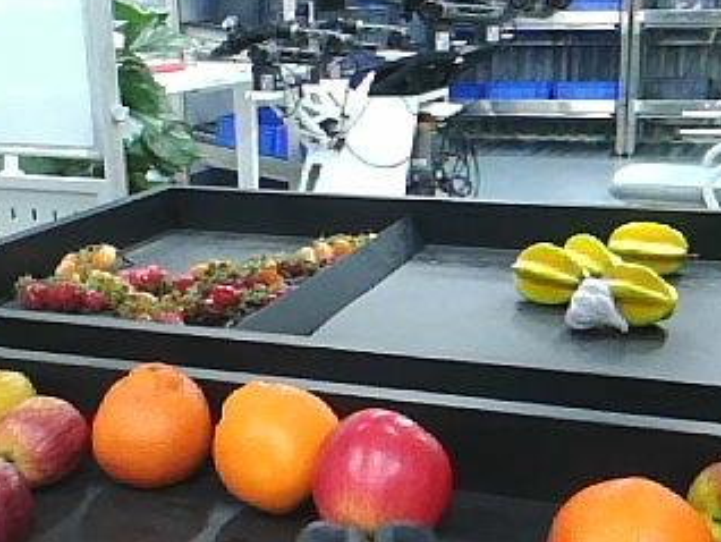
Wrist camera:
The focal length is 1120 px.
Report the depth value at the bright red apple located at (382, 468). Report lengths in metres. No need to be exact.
0.73
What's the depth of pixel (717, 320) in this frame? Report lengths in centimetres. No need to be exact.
128
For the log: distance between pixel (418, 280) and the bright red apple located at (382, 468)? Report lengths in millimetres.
773
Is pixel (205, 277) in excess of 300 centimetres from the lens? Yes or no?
No
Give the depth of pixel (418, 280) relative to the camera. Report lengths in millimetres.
1491
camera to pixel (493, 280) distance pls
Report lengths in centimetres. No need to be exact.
148
